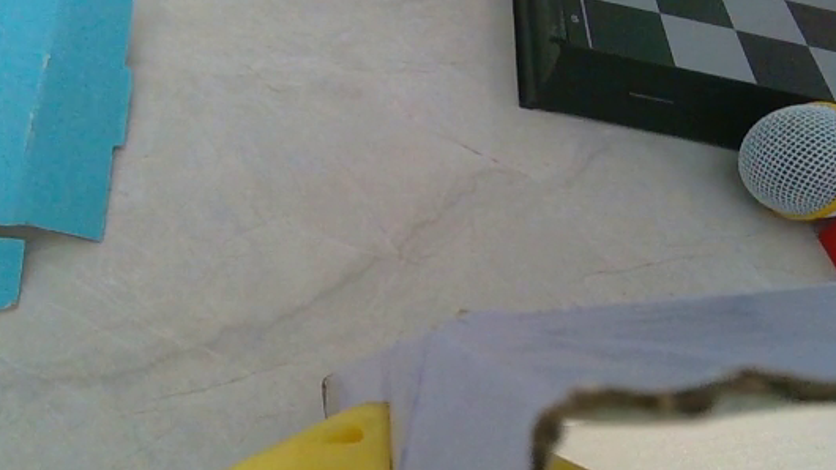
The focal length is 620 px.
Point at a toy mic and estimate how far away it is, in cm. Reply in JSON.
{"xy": [813, 161], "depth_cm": 25.4}
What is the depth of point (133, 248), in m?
0.217
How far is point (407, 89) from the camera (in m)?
0.293
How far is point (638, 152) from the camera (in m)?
0.297
